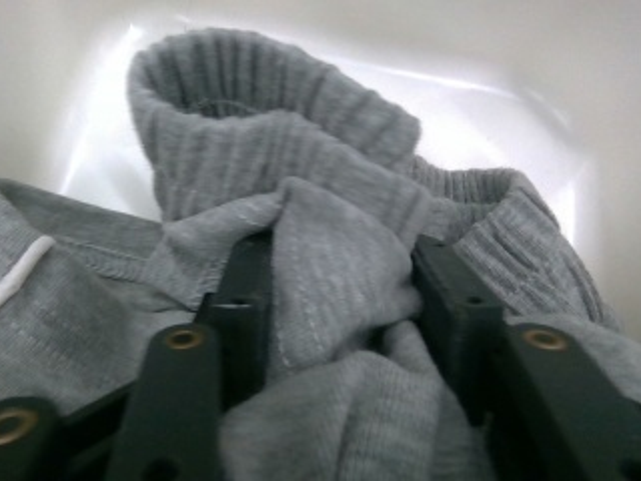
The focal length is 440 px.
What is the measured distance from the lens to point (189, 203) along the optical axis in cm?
10.6

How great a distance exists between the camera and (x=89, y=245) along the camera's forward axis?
4.55 inches

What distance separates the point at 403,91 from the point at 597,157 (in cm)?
7.7

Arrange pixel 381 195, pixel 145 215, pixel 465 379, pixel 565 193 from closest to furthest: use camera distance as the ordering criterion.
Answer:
pixel 465 379, pixel 381 195, pixel 145 215, pixel 565 193

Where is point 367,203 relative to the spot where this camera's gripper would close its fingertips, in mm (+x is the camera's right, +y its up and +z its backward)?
(7, 15, 14)

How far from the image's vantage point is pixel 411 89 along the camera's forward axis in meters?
0.167

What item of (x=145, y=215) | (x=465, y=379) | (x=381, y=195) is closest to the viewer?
(x=465, y=379)

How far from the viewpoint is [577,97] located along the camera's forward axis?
16.7 cm

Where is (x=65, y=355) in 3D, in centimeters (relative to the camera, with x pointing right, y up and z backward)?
(-5.7, -2.6, -9.4)

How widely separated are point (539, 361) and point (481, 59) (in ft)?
0.474

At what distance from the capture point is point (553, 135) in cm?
16.9

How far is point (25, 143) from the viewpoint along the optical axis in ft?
0.460

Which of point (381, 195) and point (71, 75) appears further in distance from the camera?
point (71, 75)

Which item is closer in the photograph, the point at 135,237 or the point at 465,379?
the point at 465,379

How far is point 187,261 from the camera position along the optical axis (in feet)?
0.340

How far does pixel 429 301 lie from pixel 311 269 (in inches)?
0.97

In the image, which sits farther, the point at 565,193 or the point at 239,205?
the point at 565,193

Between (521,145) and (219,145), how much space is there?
0.120m

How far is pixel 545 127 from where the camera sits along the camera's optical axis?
169 millimetres

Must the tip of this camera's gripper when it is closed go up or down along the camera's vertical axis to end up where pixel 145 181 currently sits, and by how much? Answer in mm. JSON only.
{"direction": "up", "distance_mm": 26}

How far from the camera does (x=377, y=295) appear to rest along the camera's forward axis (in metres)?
0.091

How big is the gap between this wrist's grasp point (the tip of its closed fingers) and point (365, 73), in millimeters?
90

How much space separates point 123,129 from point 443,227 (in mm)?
110

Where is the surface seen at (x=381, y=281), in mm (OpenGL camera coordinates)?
(13, -9, -92)

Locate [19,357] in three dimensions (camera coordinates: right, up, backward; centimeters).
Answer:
(-6.6, -2.6, -9.2)

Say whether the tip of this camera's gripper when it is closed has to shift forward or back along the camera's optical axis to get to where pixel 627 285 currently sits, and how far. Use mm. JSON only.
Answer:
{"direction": "forward", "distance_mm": 41}

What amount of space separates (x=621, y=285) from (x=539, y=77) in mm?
83
